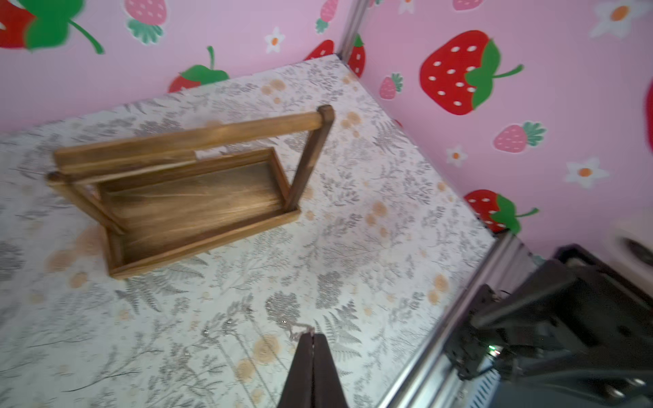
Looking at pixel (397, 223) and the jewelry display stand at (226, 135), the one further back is pixel (397, 223).
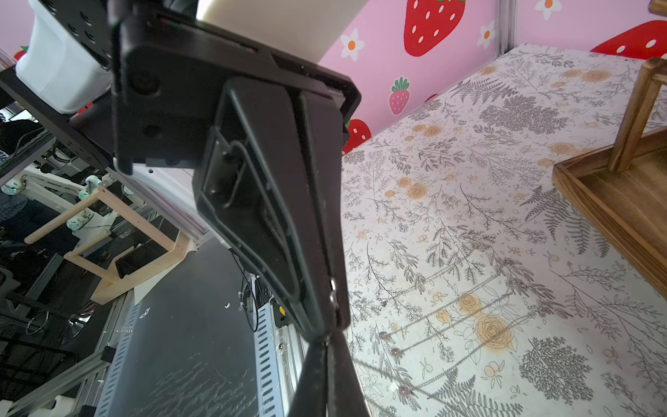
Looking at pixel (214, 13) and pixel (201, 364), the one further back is pixel (201, 364).
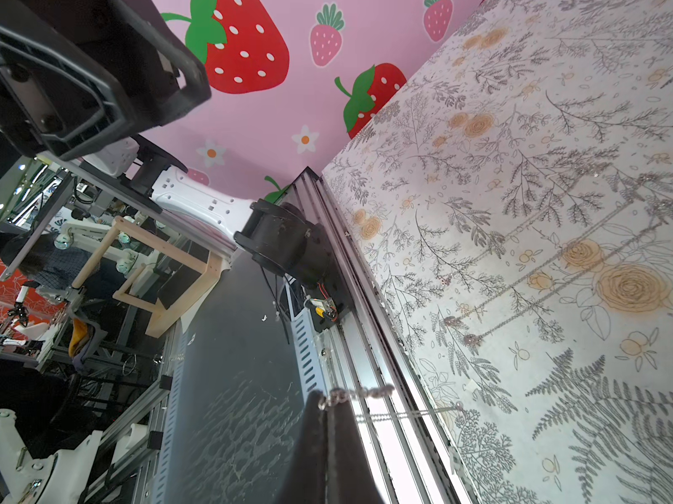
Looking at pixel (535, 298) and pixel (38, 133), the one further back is pixel (535, 298).
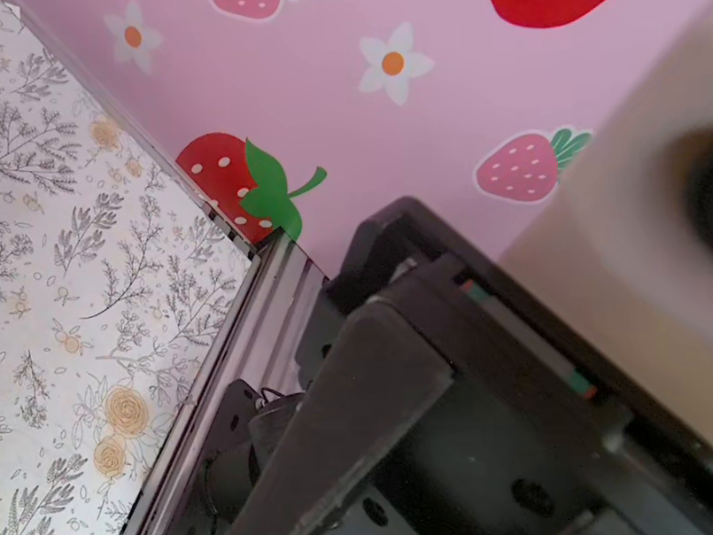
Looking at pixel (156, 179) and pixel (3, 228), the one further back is pixel (156, 179).
